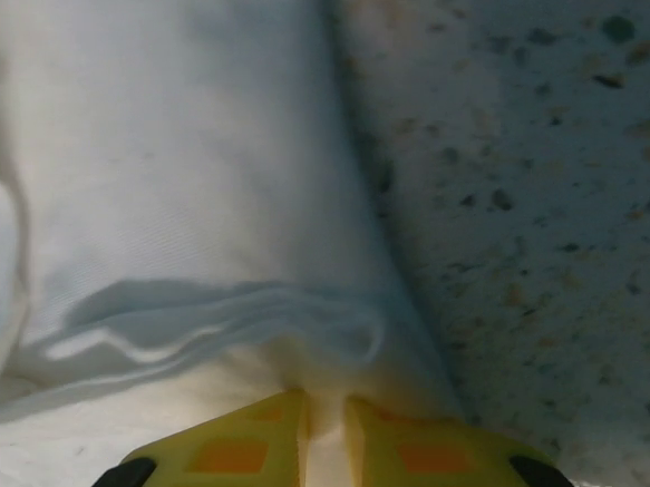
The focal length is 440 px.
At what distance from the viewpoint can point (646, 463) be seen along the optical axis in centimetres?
6.8

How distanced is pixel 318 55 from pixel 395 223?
0.029 meters

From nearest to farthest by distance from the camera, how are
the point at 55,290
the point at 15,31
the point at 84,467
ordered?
1. the point at 15,31
2. the point at 55,290
3. the point at 84,467

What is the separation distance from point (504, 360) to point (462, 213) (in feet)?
0.088

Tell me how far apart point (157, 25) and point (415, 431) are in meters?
0.082

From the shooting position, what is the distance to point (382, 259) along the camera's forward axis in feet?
0.243

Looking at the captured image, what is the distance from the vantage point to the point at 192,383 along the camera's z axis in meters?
0.100

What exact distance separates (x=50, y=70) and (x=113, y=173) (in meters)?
0.024

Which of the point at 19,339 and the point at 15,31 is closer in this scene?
the point at 15,31

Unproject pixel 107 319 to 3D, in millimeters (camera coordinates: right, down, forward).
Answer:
(-53, 18, 105)

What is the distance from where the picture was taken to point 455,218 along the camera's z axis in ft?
0.219

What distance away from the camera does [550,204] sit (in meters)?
0.060

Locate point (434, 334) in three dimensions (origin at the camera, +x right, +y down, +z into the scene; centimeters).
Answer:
(1.9, 1.6, 7.7)

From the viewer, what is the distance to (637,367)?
0.063 meters

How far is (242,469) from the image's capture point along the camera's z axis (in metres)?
0.069

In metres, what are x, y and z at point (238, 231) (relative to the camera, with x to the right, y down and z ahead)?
(-0.017, -0.002, 0.084)

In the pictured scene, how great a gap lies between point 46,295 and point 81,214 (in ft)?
0.100

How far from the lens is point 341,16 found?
0.205ft

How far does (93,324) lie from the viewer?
4.25 inches

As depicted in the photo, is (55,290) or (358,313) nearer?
(358,313)

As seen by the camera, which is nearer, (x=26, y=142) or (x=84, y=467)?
(x=26, y=142)

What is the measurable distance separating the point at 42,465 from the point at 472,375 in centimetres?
16.1

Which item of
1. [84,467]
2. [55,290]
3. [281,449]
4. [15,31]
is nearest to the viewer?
[281,449]
